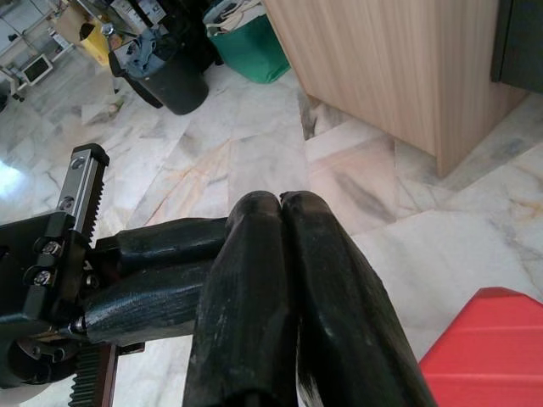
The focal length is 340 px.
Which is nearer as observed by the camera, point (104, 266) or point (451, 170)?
point (104, 266)

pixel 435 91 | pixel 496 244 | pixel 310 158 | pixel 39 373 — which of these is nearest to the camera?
pixel 39 373

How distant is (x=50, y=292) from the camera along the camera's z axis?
0.342ft

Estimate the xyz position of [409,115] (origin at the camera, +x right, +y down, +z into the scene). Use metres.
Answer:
(0.342, -0.213, 0.854)

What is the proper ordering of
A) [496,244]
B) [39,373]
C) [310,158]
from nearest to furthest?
[39,373], [496,244], [310,158]

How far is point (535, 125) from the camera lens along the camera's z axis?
0.917 metres

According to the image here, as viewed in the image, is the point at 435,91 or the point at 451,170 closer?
the point at 435,91

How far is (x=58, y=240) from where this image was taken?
4.56 inches

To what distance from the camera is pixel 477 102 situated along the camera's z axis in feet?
2.717

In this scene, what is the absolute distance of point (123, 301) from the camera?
0.341 feet

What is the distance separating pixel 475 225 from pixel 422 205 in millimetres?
137

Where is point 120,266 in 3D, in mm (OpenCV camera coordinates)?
(-52, 23, 118)

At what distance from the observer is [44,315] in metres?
0.101

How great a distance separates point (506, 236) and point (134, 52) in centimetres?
164.2

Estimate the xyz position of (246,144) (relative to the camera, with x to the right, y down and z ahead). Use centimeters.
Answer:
(-10.6, -22.9, 139.2)

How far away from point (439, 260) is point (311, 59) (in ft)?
2.205

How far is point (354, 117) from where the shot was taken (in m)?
1.211

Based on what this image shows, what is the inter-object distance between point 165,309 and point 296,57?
3.681 ft

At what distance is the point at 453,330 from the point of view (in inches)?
15.71

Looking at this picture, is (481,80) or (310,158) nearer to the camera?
(481,80)

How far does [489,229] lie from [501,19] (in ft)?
1.545

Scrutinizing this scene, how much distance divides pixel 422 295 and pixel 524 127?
1.790 ft

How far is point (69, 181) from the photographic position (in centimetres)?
14.0
